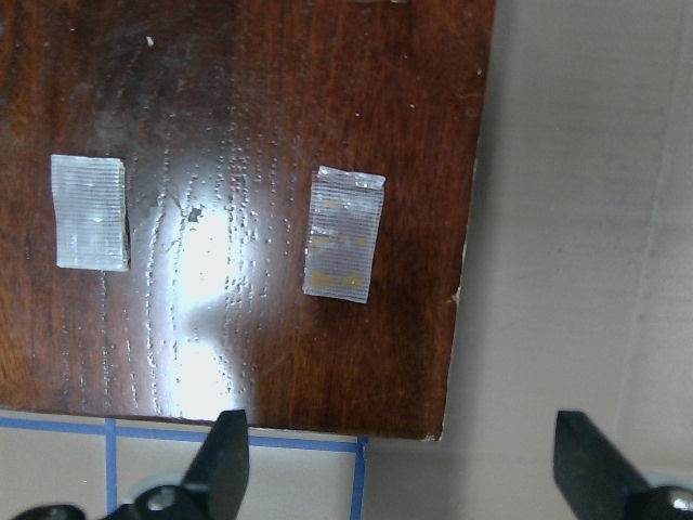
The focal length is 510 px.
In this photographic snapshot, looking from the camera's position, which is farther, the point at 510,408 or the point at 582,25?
the point at 510,408

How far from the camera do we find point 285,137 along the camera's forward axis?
22.0 cm

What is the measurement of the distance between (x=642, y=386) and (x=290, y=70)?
0.402 metres

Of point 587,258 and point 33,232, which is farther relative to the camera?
point 587,258

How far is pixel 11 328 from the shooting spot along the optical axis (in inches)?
9.25

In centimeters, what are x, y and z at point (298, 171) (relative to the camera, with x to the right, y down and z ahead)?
(-2.5, -3.8, 22.2)

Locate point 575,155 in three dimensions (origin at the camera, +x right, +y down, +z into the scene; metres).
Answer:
(0.174, -0.082, 0.399)

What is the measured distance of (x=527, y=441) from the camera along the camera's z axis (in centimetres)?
44.8

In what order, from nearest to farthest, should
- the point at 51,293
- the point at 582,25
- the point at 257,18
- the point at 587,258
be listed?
1. the point at 257,18
2. the point at 51,293
3. the point at 582,25
4. the point at 587,258

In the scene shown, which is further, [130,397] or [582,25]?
[582,25]

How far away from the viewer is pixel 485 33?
0.210m

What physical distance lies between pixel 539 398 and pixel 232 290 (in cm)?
31.8

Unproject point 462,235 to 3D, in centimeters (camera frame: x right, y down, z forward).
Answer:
(4.8, -1.0, 22.7)

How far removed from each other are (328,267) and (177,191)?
0.075m

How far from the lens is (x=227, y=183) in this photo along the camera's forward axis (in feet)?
0.733

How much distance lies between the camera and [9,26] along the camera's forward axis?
207 mm

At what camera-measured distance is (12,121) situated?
0.215 meters

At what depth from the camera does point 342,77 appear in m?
0.215

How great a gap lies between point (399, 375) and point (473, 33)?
0.155 metres

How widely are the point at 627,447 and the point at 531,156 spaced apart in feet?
0.898

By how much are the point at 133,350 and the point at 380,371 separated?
11.7 cm

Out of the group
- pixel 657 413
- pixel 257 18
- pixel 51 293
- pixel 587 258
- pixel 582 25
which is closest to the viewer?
pixel 257 18

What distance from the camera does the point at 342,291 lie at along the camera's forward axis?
0.233 m
